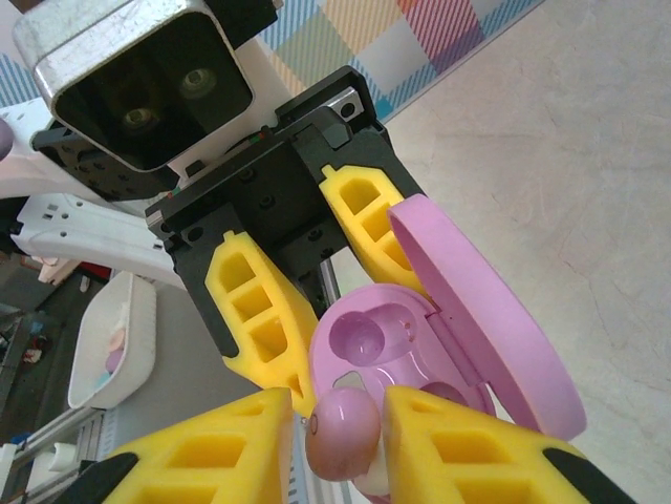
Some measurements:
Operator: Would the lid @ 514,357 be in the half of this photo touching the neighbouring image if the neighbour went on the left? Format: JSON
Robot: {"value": "no"}
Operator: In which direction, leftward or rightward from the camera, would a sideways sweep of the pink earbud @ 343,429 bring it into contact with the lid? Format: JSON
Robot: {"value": "rightward"}
